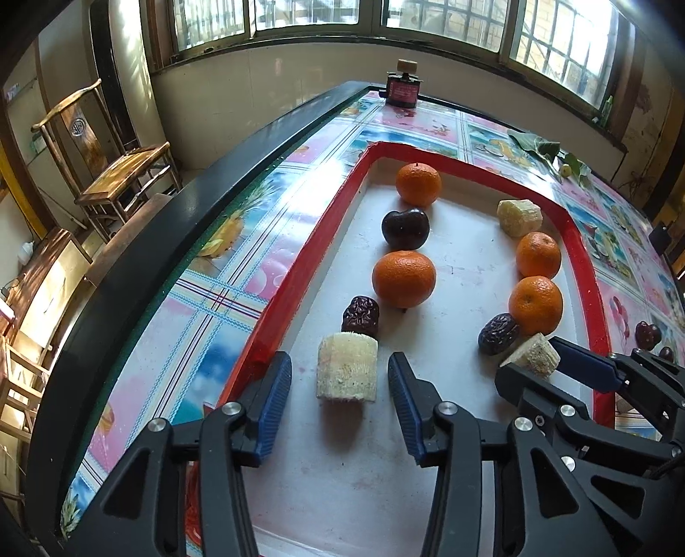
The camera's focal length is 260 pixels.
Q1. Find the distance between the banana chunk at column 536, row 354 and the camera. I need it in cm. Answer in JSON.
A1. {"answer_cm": 10.1}

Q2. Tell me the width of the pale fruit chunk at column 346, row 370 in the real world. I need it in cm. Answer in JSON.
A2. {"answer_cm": 2.4}

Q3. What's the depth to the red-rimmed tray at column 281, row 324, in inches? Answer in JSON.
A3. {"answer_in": 4.8}

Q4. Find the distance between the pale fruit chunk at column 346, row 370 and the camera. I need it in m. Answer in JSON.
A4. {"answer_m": 0.101}

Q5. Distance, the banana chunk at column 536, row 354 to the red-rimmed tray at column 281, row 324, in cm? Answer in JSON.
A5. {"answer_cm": 12.7}

